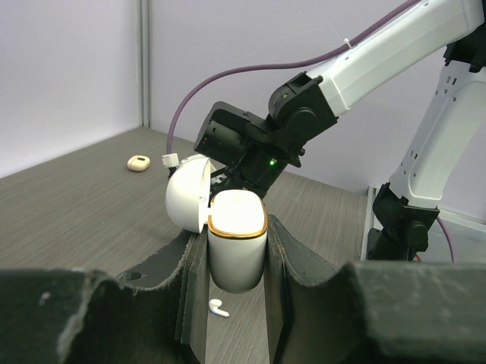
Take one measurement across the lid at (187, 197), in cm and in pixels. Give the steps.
True size ≈ 2.6 cm
Endpoints: (184, 228), (191, 160)
Size in pixels = √((191 - 184)² + (228 - 160)²) = 68 px
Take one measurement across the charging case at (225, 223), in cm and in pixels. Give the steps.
True size ≈ 5.1 cm
Endpoints: (184, 163), (261, 275)
Size in pixels = √((261 - 184)² + (275 - 163)²) = 136 px
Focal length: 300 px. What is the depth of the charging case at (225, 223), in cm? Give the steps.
Depth = focal length × true size / size in pixels = 300 × 5.1 / 136 = 11.2 cm
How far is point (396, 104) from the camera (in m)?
0.689
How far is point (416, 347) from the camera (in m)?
0.029
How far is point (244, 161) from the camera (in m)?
0.383
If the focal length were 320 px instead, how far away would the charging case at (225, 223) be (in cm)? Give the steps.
Depth = focal length × true size / size in pixels = 320 × 5.1 / 136 = 12.0 cm
